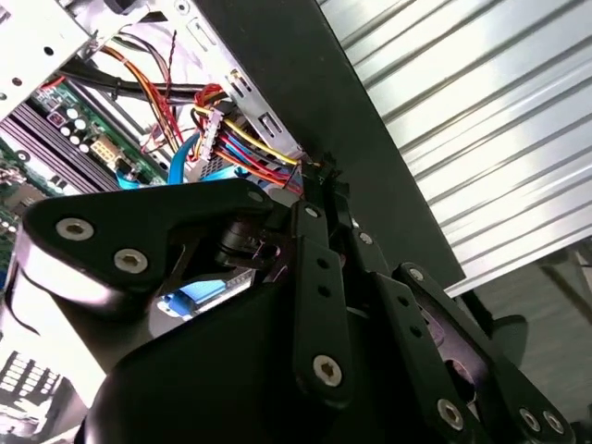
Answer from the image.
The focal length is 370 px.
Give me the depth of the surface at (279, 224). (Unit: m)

That's 0.116 meters.

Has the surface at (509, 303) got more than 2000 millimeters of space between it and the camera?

Nope

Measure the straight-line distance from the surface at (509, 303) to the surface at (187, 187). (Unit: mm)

Around 1517 millimeters.

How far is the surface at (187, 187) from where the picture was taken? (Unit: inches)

About 3.9 inches from the camera.

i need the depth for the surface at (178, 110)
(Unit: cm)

Looks like 28.7 centimeters.

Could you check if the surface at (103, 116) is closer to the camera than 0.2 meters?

Nope

